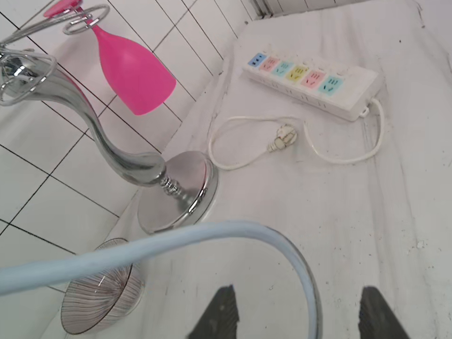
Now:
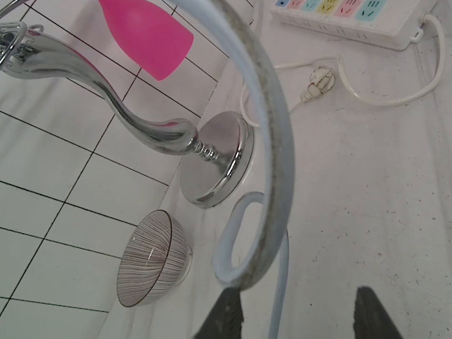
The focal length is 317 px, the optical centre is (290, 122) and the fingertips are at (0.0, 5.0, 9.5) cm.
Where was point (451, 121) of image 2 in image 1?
[386, 181]
